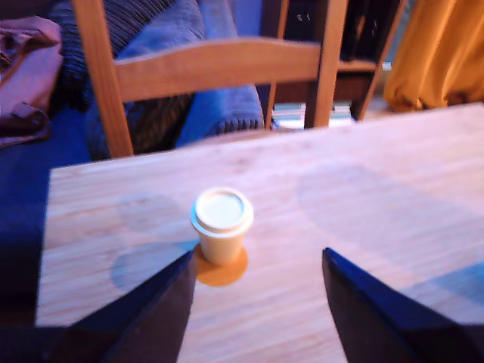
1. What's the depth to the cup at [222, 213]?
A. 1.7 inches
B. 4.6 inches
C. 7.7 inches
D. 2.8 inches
C
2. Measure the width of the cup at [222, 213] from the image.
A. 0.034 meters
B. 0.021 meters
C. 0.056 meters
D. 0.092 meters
A
